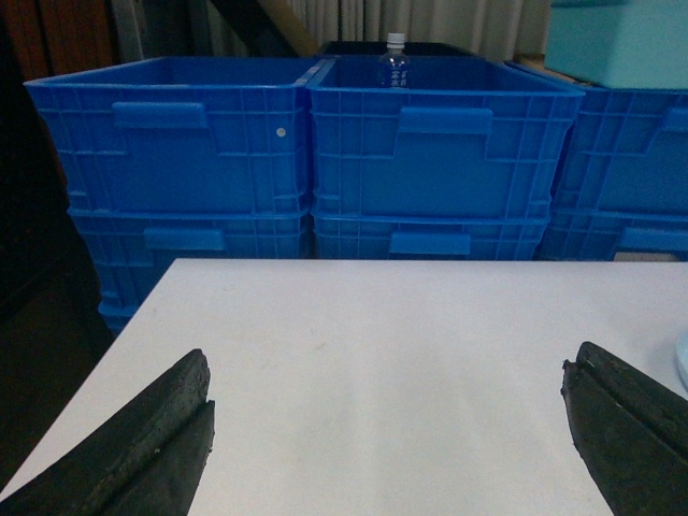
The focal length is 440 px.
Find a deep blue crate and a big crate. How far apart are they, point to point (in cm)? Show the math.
Deep blue crate: at (204, 134), depth ≈ 50.1 cm
Big crate: at (459, 144), depth ≈ 51.4 cm
Difference in the image plane ≈ 29.7 cm
Depth difference = 51.4 − 50.1 = 1.3 cm
Distance = √(difference in the image plane² + depth difference²) = √(29.7² + 1.3²) = 29.7 cm
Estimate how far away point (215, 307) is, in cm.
48.0
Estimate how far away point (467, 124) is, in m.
0.489
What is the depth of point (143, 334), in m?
0.442
